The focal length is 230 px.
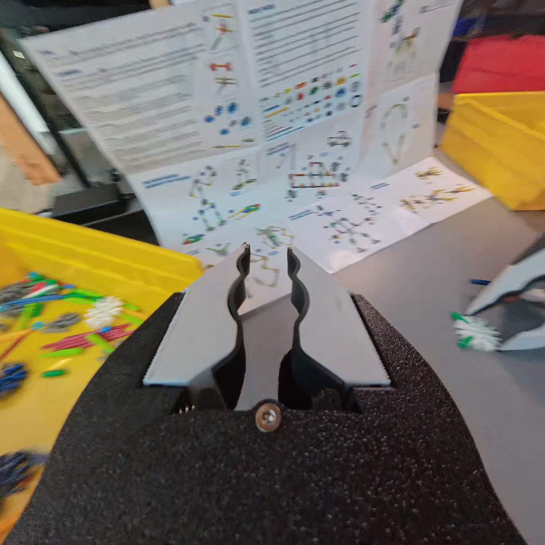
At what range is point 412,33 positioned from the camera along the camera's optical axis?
34.4cm

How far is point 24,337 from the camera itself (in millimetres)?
241

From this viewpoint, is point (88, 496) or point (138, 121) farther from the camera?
point (138, 121)

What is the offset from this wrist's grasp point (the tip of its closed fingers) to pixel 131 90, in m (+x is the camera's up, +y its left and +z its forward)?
(0.168, 0.141, 0.076)

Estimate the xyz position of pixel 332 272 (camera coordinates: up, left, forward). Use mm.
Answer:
(0, -80, 305)

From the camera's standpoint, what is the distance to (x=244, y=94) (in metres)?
0.276

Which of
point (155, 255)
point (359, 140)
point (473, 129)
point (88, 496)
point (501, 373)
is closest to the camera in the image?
point (88, 496)

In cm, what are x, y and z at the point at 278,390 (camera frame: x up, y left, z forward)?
(-10.8, -0.6, 21.1)

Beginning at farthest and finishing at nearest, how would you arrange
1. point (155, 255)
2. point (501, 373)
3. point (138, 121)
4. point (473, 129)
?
point (473, 129) > point (138, 121) > point (501, 373) > point (155, 255)

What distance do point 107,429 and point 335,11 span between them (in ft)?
1.397

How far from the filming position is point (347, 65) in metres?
0.319

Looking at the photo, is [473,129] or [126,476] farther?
[473,129]

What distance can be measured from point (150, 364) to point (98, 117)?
0.289 meters

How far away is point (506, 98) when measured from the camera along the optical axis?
1.567 ft

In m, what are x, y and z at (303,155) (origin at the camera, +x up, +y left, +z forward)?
(0.197, -0.051, 0.383)

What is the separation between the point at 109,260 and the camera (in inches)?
8.54

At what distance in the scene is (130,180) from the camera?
0.313 m

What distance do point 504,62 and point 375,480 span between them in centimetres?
88.7

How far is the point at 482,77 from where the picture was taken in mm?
573

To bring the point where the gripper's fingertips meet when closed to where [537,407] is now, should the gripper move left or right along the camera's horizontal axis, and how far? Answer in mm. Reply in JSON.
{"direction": "right", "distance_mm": 231}

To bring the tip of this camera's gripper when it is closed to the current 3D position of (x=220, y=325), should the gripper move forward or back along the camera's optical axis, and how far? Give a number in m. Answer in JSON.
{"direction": "back", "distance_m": 0.072}

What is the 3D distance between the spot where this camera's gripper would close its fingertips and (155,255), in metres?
0.104

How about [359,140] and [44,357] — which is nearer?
[44,357]

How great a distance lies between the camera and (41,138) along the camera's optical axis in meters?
2.366

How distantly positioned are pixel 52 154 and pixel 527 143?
3.272 m

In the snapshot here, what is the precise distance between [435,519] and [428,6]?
55.5 centimetres

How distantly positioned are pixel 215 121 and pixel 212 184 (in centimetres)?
9.5
